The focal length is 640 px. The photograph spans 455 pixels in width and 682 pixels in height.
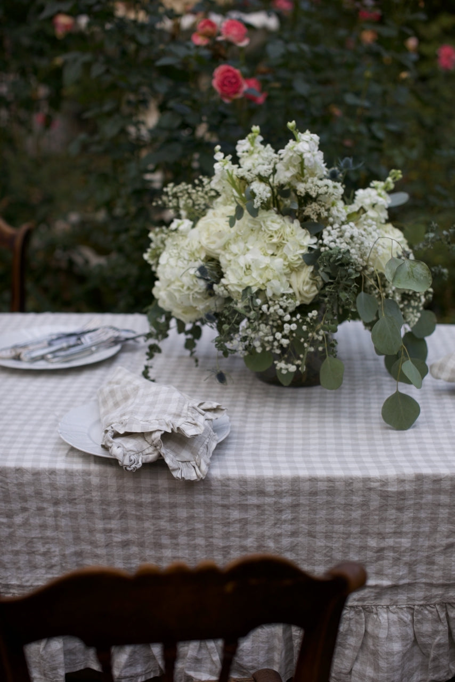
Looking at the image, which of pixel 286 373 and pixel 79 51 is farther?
pixel 79 51

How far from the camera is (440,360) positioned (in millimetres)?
1259

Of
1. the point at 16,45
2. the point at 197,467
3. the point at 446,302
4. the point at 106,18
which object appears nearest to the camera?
the point at 197,467

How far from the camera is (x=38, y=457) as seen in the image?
102 centimetres

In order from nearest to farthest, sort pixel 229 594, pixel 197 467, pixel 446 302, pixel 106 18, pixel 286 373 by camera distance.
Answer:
pixel 229 594 < pixel 197 467 < pixel 286 373 < pixel 106 18 < pixel 446 302

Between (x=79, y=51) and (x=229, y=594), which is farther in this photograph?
(x=79, y=51)

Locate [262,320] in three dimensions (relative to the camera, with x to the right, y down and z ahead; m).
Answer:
(0.06, -0.04, 1.12)

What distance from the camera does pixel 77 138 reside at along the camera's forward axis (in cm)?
250

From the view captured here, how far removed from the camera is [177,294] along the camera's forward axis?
47.4 inches

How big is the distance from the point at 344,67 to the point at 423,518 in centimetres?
204

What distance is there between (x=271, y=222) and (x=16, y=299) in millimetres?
1333

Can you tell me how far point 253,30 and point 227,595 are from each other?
207 cm

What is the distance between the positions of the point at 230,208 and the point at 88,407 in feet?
1.50

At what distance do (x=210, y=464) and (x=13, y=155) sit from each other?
10.5 feet

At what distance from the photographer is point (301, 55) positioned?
7.42 feet

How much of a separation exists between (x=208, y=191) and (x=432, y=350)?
619 millimetres

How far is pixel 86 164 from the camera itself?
8.64 feet

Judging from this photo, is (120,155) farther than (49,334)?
Yes

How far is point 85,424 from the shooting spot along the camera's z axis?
1096 mm

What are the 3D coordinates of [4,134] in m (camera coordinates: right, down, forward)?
(-1.14, -1.06, 3.24)

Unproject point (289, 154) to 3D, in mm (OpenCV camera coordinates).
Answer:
(106, -321, 1097)

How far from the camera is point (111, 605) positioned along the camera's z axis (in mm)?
573

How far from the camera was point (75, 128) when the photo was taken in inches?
211
